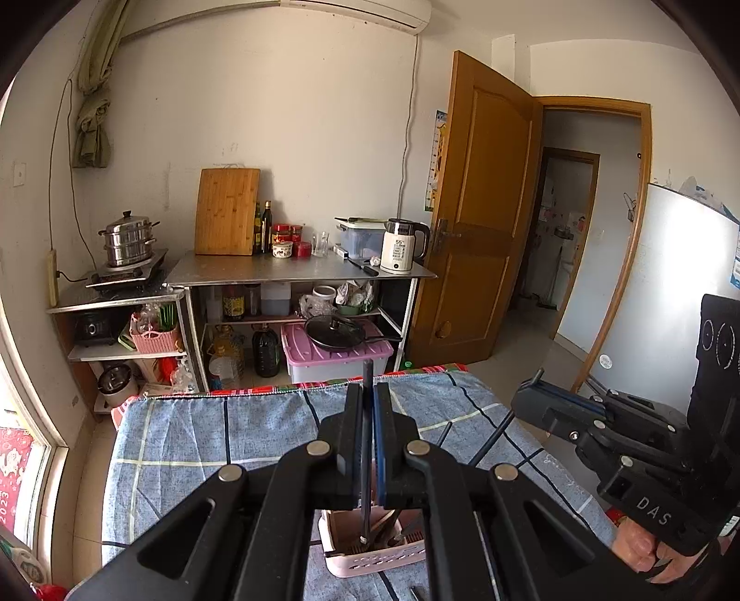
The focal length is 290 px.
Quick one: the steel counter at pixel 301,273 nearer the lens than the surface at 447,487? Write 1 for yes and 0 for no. 0
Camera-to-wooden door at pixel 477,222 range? 142.9 cm
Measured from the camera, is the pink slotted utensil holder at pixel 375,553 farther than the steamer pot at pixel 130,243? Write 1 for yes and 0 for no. 0
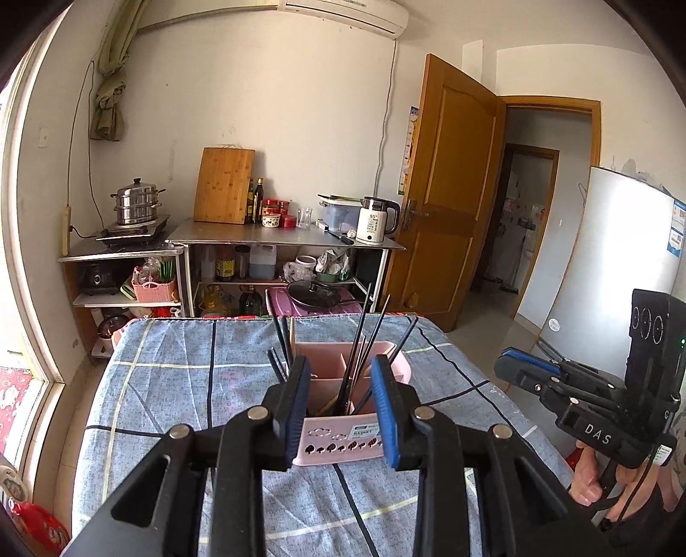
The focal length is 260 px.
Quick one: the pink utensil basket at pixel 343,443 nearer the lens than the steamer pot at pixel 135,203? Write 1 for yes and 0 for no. 1
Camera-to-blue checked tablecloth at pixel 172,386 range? 36.0 cm
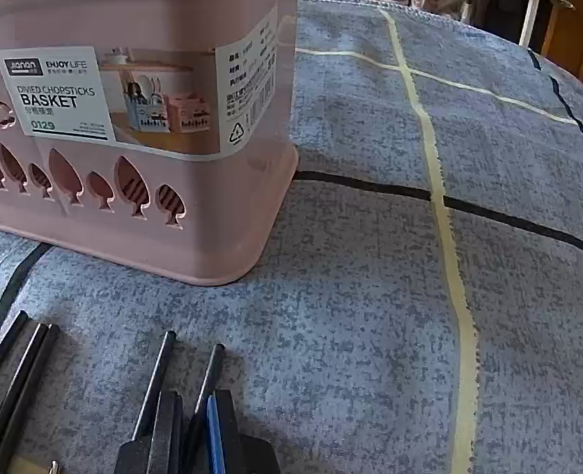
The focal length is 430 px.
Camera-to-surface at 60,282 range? 14.3 cm
